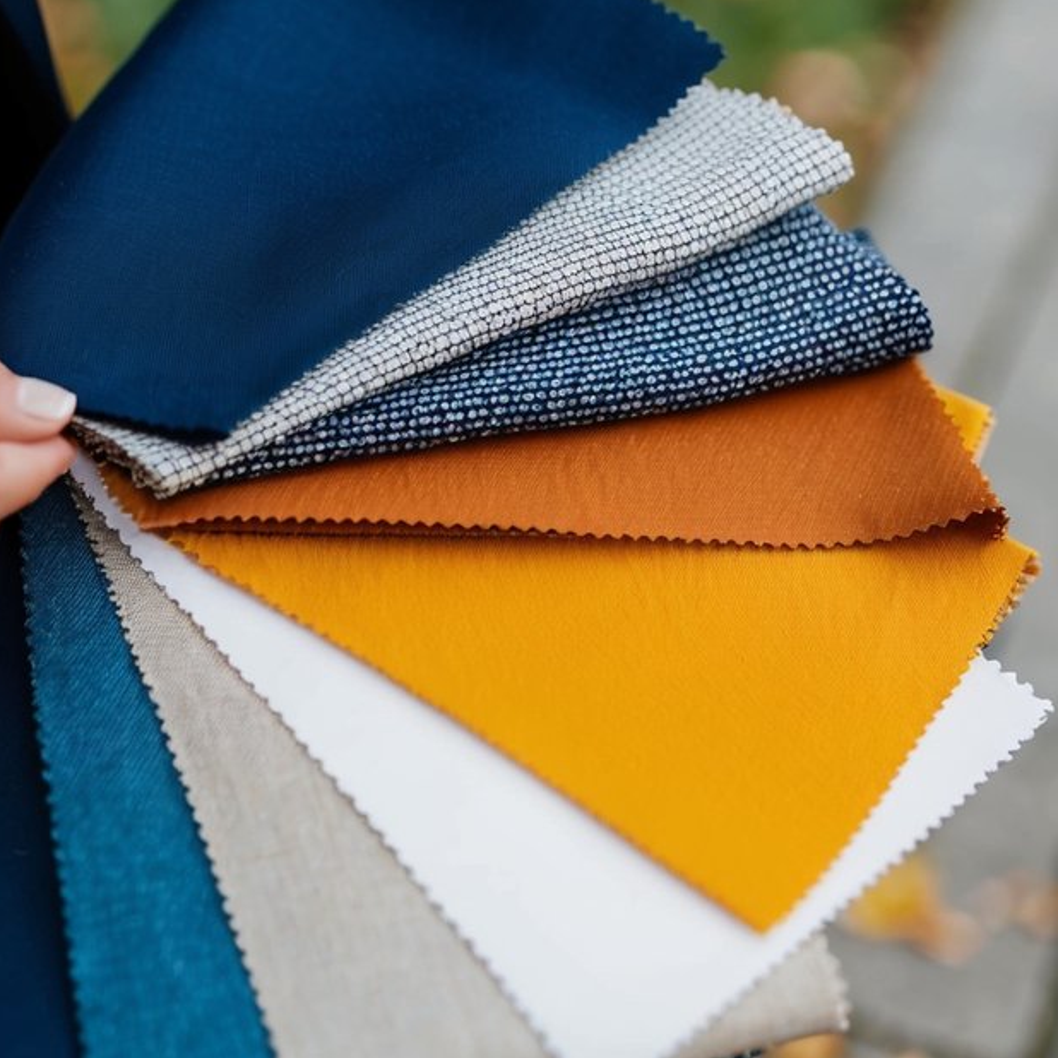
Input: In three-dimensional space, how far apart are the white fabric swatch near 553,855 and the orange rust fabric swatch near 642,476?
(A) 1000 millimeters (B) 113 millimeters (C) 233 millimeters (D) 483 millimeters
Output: B
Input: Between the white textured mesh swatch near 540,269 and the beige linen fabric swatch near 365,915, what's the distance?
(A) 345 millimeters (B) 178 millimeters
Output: B
